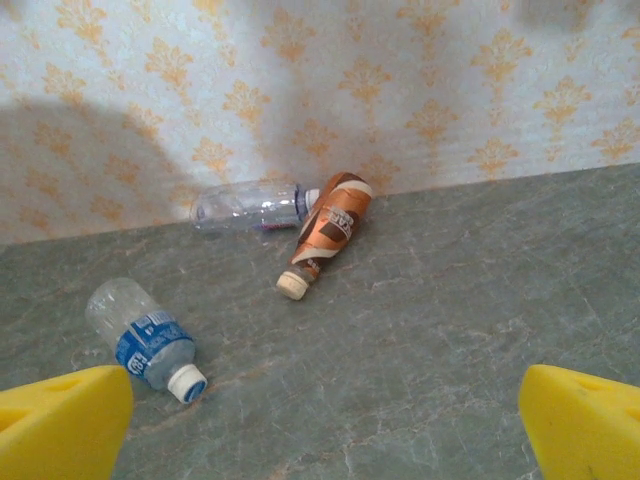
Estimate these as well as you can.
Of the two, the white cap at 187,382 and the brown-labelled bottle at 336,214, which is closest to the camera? the white cap
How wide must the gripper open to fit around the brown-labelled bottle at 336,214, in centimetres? 5.2 centimetres
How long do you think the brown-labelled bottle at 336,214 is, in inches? 6.6 inches
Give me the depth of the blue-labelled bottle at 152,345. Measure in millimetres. 374 millimetres
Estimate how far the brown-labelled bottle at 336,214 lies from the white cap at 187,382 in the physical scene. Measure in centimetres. 23.3 centimetres
